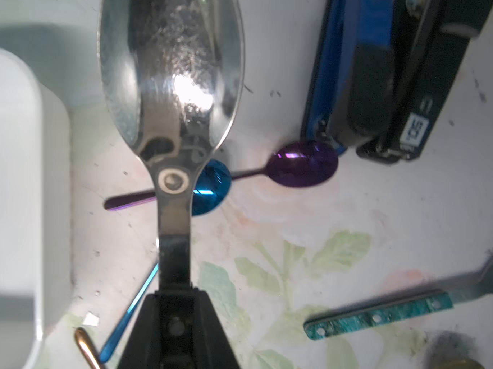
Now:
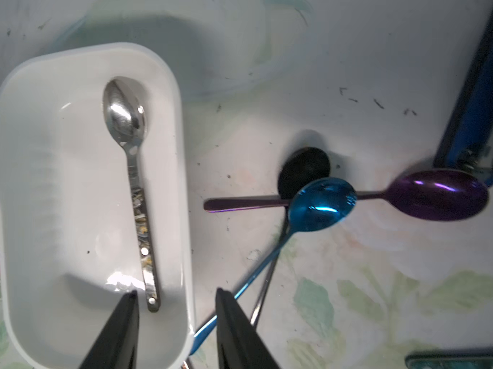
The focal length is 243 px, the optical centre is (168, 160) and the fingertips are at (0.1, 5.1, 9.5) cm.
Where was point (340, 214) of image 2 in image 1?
[216, 194]
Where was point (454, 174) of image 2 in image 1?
[311, 143]
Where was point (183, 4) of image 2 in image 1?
[65, 13]
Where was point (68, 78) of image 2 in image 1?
out of view
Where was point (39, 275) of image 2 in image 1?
out of view
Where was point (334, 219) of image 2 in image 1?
[213, 200]
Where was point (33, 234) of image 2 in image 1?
out of view
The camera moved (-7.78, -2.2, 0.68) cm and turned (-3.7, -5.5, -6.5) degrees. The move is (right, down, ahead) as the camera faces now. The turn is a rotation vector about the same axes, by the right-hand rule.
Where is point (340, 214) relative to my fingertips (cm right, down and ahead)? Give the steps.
Match in image 1: (216, 194)
Lens distortion: small
Without the rotation = (216, 194) rotated by (3.7, 5.5, 6.5) degrees = (237, 185)
Disparity in x = 237 - 340 = -103 px
Pixels from centre = 237 - 168 = 69 px
Depth = (focal length * move right - pixels from centre * move ahead) / disparity = (243 * (-7.78) - 69 * 0.68) / (-103) = (-1890.54 - 46.92) / (-103) = -1937.46 / (-103) = 18.8 cm
Right of the camera: about 13.4 cm
Down from the camera: about 3.9 cm
Offset = (right, down, depth) - fingertips = (13.4, 3.9, 18.8) - (0.1, 5.1, 9.5) = (13.3, -1.2, 9.3) cm
Is that point where the fingertips would close? no
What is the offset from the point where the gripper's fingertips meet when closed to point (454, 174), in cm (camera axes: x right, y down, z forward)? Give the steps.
Match in image 1: (311, 143)
Lens distortion: small
Without the rotation = (311, 143) rotated by (3.7, 5.5, 6.5) degrees = (347, 144)
Disparity in x = 347 - 454 = -107 px
Pixels from centre = 347 - 168 = 179 px
Depth = (focal length * move right - pixels from centre * move ahead) / disparity = (243 * (-7.78) - 179 * 0.68) / (-107) = (-1890.54 - 121.72) / (-107) = -2012.26 / (-107) = 18.8 cm
Right of the camera: about 22.3 cm
Down from the camera: about 1.0 cm
Offset = (right, down, depth) - fingertips = (22.3, 1.0, 18.8) - (0.1, 5.1, 9.5) = (22.2, -4.1, 9.3) cm
Is that point where the fingertips would close? no
